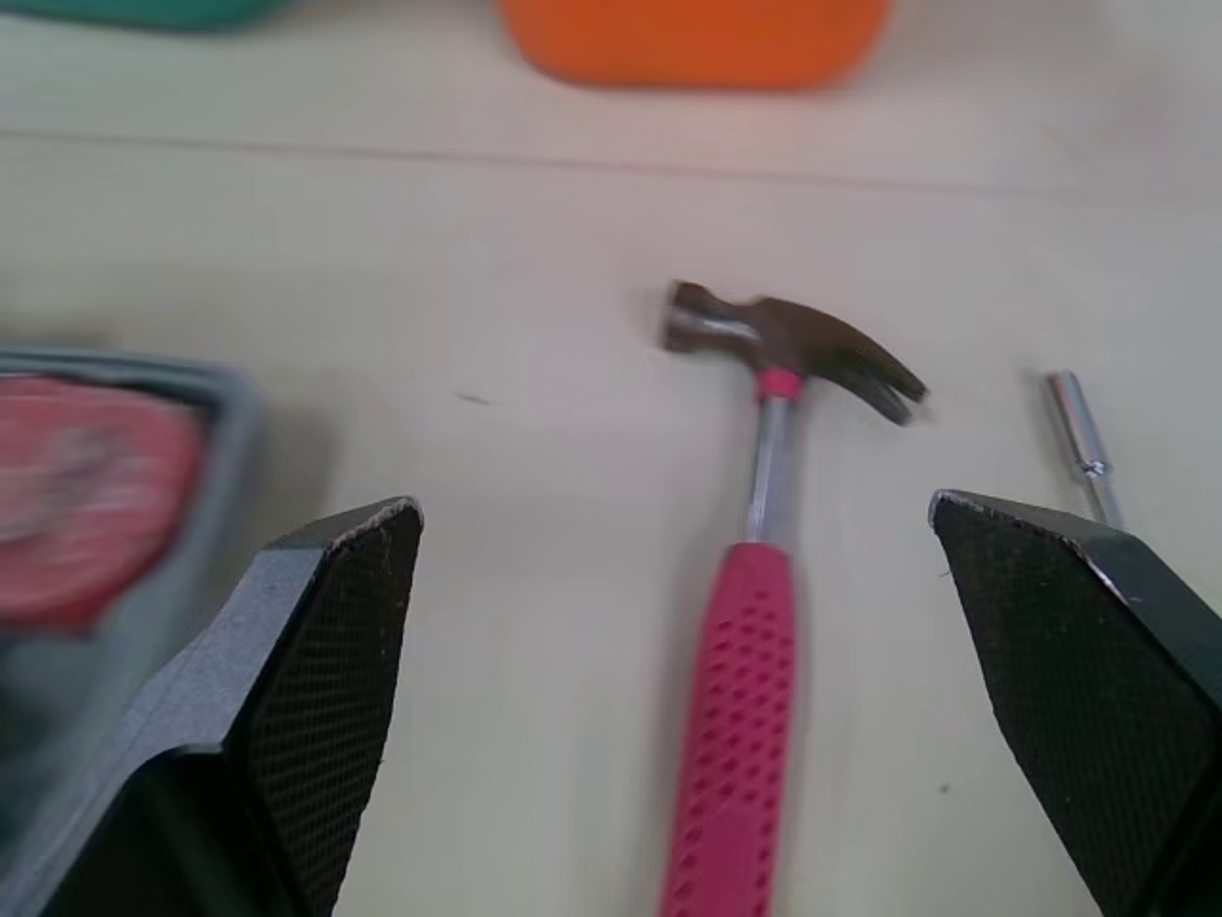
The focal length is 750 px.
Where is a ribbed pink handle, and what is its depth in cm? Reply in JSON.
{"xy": [728, 820], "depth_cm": 14.9}
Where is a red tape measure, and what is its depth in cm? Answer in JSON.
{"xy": [100, 463], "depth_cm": 16.2}
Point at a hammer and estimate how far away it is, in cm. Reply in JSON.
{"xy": [732, 782], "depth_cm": 15.3}
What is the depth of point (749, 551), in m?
0.179
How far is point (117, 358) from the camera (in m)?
0.180
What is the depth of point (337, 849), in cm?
7.1
